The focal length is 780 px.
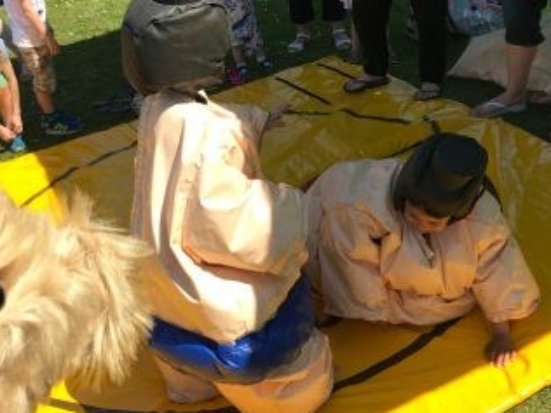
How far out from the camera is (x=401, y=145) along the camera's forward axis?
170 inches

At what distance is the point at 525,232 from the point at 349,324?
100 cm

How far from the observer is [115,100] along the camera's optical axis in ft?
17.8

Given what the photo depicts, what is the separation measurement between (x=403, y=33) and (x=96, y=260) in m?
4.78

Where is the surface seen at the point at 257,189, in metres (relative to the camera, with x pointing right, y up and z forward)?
(-0.06, 0.05, 2.32)

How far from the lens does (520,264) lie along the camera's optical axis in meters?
2.90

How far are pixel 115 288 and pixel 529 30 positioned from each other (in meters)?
3.42

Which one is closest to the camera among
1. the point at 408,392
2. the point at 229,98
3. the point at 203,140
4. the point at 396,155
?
the point at 203,140

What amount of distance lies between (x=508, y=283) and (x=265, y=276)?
3.14 ft

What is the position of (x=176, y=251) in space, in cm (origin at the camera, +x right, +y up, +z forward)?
(-29, -13, 231)

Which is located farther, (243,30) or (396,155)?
(243,30)

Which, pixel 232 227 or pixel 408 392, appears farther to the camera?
pixel 408 392

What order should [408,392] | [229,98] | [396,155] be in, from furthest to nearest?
1. [229,98]
2. [396,155]
3. [408,392]

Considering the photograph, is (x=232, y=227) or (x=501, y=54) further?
(x=501, y=54)

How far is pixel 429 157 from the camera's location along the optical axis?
100 inches

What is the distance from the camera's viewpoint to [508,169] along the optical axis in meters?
4.05

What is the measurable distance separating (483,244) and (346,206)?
0.50 metres

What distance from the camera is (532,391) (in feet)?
9.22

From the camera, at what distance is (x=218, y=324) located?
2.39 m

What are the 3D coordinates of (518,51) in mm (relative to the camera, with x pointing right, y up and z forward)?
(1343, 860, 4335)

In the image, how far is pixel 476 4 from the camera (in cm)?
568

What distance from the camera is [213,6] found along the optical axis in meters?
2.27

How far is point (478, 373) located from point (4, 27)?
4.58 meters
